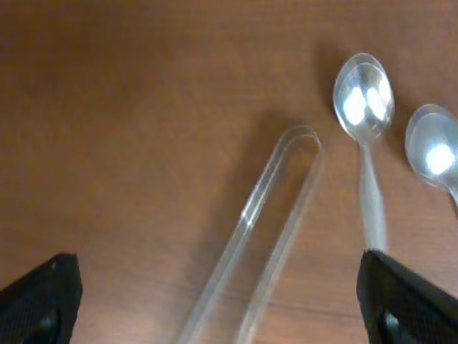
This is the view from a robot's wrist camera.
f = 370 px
Which side should I shove the plain steel spoon at <438, 146> from, right or left, so it slides out of the frame across the more distant side edge? right
Which edge of the photo, right or left, is the plain steel spoon at <438, 146> nearer to? right
